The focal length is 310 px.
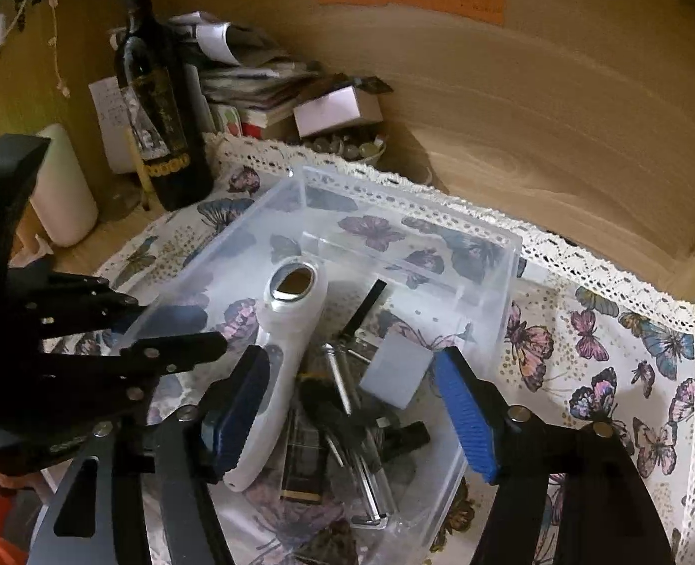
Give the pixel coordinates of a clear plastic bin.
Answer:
[489,346]

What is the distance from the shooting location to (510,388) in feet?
0.596

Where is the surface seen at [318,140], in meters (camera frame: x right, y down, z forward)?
(-0.030, -0.145, 0.292)

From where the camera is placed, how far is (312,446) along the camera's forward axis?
0.478 ft

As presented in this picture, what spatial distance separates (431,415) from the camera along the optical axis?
17.2 cm

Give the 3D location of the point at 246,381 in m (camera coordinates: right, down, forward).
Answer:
(-0.032, 0.032, 0.091)

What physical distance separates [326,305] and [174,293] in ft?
0.362

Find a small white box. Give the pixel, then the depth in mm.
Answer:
(335, 108), 266 mm

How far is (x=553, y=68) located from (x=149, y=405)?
1.262 feet

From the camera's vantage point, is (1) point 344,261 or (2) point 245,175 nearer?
(1) point 344,261

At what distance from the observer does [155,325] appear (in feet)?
0.444

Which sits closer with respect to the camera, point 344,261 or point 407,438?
point 407,438

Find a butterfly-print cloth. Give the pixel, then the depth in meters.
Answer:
[609, 346], 0.195 meters

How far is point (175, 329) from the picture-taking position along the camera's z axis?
0.490ft

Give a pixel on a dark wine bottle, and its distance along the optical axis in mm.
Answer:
[160,111], 224 mm

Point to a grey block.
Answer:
[399, 368]

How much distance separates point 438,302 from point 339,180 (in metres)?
0.116

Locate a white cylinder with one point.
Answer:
(67, 186)

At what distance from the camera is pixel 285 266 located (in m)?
0.198

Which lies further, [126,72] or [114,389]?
[126,72]

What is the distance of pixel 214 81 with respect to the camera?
24.5 centimetres

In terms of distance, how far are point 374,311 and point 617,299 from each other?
24.5cm

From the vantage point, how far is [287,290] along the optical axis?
187 mm
